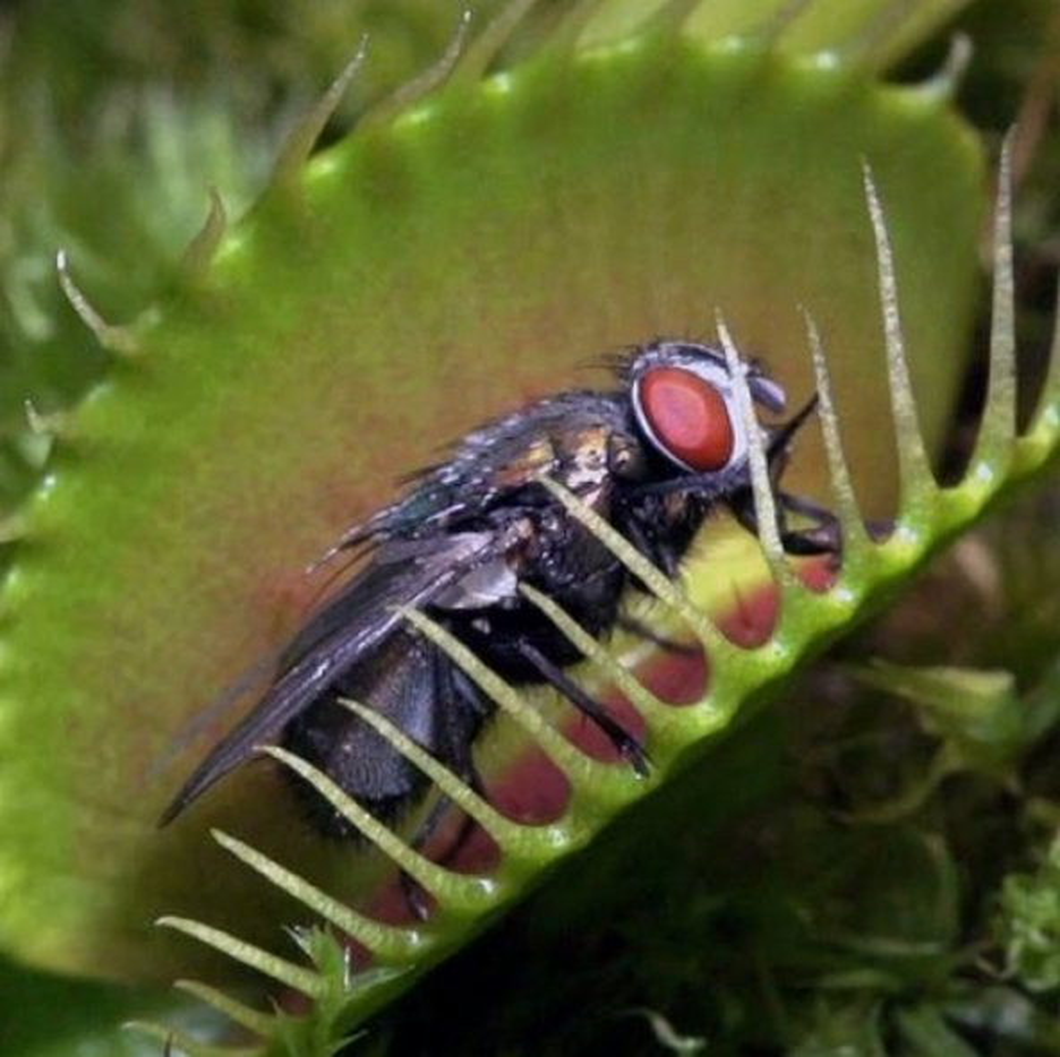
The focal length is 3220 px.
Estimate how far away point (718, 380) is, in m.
0.045
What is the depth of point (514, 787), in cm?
4.7
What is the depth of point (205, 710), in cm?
4.5
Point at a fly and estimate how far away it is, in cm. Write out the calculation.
Pixel: (505, 550)
Opposite edges: (162, 819), (763, 373)
Apparent span = √((763 − 162)² + (819 − 373)²) = 748 px
Physical span ≈ 1.1 cm
Depth = focal length × physical span ÷ apparent span = 3220 × 1.1 ÷ 748 = 4.7 cm
